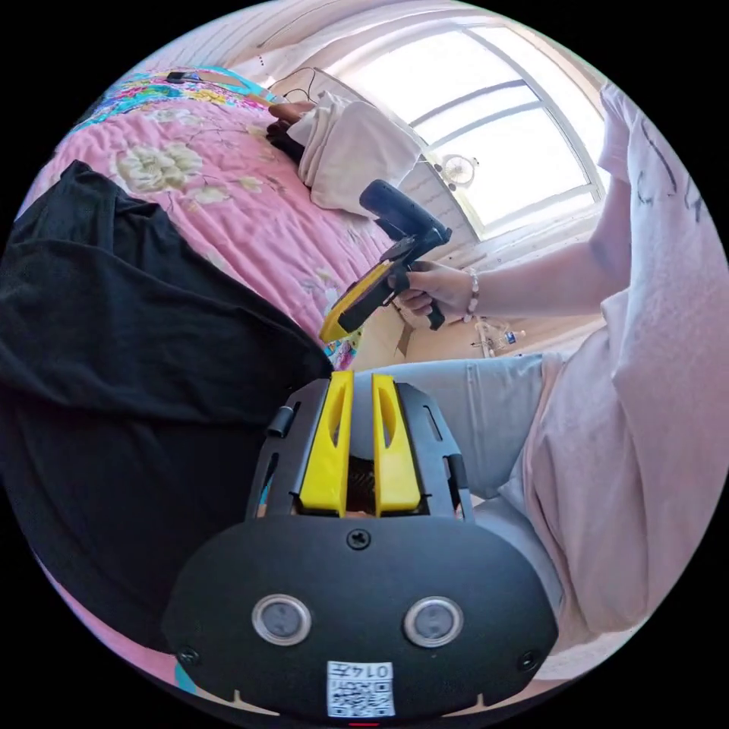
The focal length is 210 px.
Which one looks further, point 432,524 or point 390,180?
point 390,180

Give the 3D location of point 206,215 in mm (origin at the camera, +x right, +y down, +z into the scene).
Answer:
(-296, -287, 257)

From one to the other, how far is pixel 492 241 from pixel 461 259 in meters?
0.364

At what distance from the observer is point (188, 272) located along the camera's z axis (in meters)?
0.229

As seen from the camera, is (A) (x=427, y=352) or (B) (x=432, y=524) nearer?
(B) (x=432, y=524)

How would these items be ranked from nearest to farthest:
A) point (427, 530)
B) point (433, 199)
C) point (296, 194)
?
point (427, 530) → point (296, 194) → point (433, 199)

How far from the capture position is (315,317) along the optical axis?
417 millimetres

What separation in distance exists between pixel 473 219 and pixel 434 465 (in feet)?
8.053

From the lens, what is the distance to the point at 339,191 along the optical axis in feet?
1.752

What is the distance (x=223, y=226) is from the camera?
28.5 centimetres

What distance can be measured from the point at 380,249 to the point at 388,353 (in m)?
1.322

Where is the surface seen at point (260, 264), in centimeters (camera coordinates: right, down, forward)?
(-19.8, -19.9, 33.7)

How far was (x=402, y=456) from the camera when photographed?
0.076m

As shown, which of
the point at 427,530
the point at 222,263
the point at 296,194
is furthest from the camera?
the point at 296,194

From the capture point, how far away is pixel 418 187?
5.291 ft

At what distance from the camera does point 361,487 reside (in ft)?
1.631

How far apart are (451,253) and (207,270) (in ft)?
7.278

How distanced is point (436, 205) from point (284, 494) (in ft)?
7.983

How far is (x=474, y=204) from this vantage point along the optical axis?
162.7cm

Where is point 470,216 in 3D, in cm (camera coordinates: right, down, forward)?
(101.0, -153.1, 163.1)

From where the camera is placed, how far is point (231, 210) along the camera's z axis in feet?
0.986

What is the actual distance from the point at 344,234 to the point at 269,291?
15.73 inches

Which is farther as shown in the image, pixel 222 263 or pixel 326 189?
pixel 326 189
